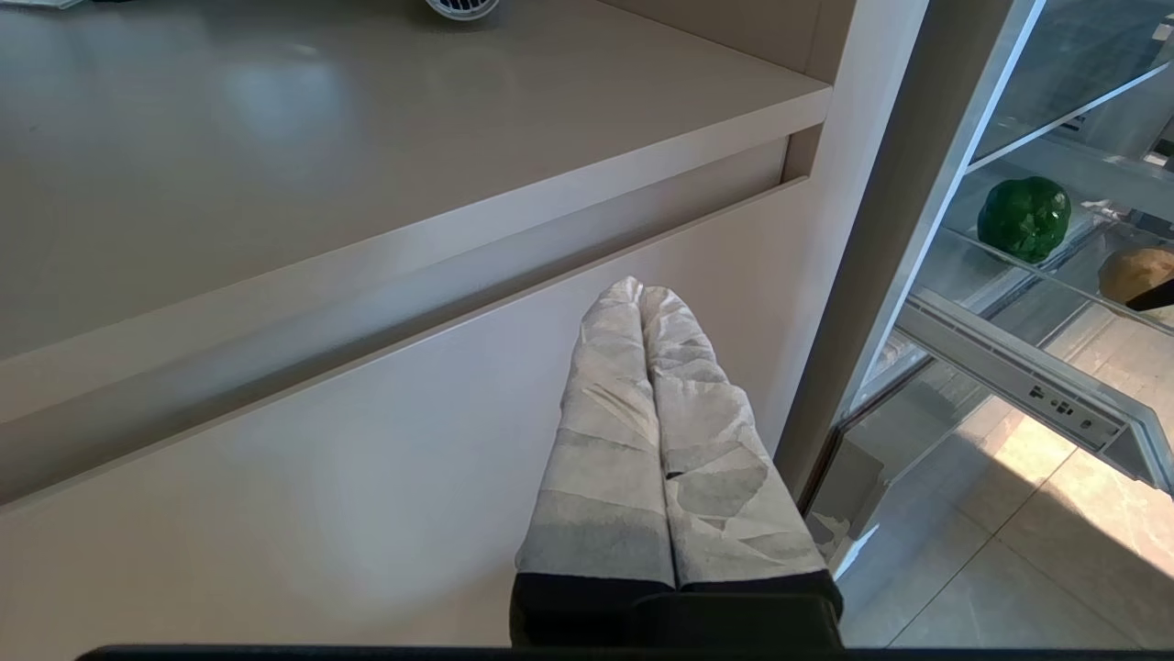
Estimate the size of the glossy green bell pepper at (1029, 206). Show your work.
Real size ≈ 8.1 cm
Edge pixels: (1009, 253), (1042, 177)
Size in pixels = √((1042 − 1009)² + (253 − 177)²) = 83 px
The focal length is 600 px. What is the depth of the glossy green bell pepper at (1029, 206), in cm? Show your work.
Distance from the camera = focal length × real size ÷ size in pixels = 600 × 8.1 ÷ 83 = 58.6 cm
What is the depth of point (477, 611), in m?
0.405
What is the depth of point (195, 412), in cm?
21.0
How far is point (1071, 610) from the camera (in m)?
1.324
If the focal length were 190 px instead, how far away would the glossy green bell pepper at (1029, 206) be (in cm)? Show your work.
Distance from the camera = focal length × real size ÷ size in pixels = 190 × 8.1 ÷ 83 = 18.5 cm
